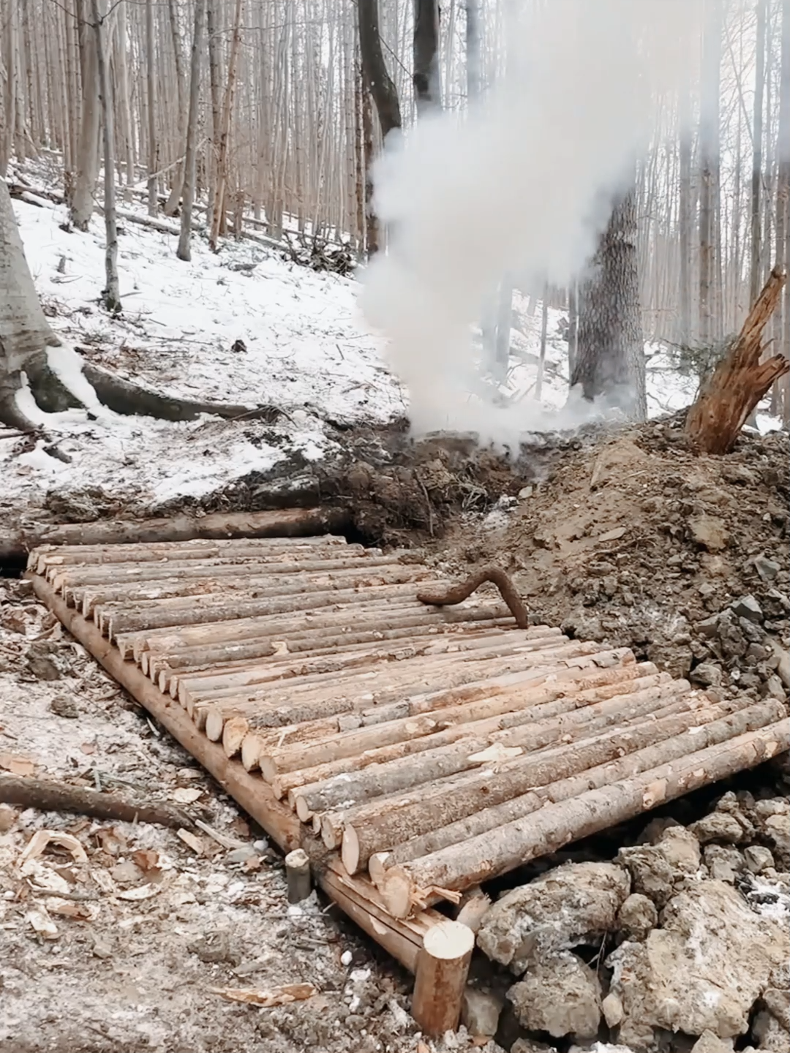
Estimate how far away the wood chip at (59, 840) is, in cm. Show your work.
Edge pixels: (18, 858), (87, 856)
Actual size ≈ 23.9 cm
Size in the image = √((87 - 18)² + (858 - 856)²) = 69 px
Focal length ≈ 800 px
Depth = focal length · actual size / size in the image = 800 · 23.9 / 69 = 277.1 cm
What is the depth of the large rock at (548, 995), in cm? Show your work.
Edge pixels: (506, 995), (600, 995)
Actual size ≈ 26.7 cm
Size in the image = 600 - 506 = 94 px
Depth = focal length · actual size / size in the image = 800 · 26.7 / 94 = 227.2 cm
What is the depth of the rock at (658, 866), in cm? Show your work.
Edge pixels: (632, 885), (699, 844)
Actual size ≈ 27.0 cm
Size in the image = √((699 - 632)² + (885 - 844)²) = 79 px
Depth = focal length · actual size / size in the image = 800 · 27.0 / 79 = 273.4 cm
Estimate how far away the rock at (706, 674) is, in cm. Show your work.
Edge pixels: (689, 674), (722, 674)
Actual size ≈ 18.6 cm
Size in the image = 722 - 689 = 33 px
Depth = focal length · actual size / size in the image = 800 · 18.6 / 33 = 450.9 cm
